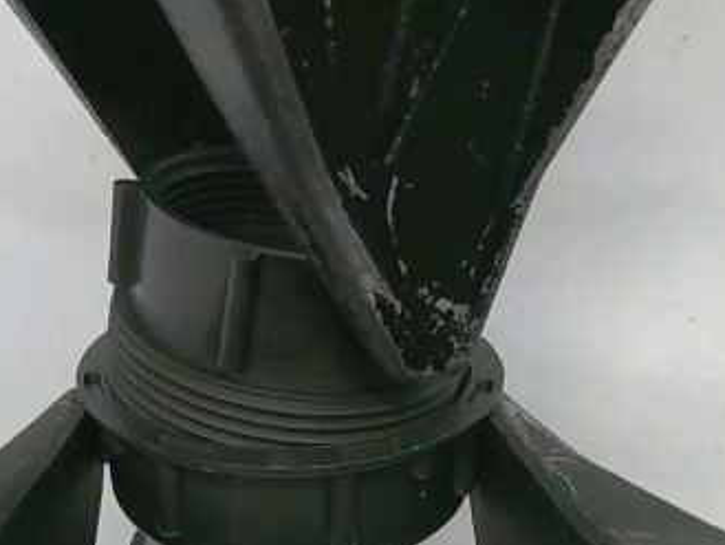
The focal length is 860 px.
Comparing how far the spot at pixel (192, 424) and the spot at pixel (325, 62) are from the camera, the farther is the spot at pixel (192, 424).
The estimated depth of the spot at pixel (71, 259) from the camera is 312 millimeters.
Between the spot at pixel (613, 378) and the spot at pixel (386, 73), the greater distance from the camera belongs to the spot at pixel (613, 378).
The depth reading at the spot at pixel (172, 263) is 113 millimeters.
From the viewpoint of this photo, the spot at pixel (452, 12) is 86 millimeters away.
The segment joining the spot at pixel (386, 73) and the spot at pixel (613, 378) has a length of 167 millimeters.
